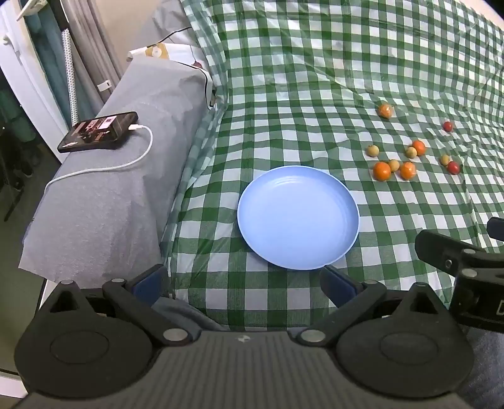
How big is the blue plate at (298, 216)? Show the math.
Physical size ≈ 19.7 cm
Opposite edges: (237, 217), (359, 217)
Size in the image = 359 − 237 = 122 px
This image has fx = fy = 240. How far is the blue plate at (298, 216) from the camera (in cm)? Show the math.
Distance from the camera = focal length × physical size ÷ size in the image = 240 × 19.7 ÷ 122 = 38.8 cm
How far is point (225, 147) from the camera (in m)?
0.500
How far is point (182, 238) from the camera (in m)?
0.369
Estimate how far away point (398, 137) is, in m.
0.469
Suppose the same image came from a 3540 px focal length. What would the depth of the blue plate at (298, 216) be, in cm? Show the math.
Distance from the camera = focal length × physical size ÷ size in the image = 3540 × 19.7 ÷ 122 = 571.6 cm
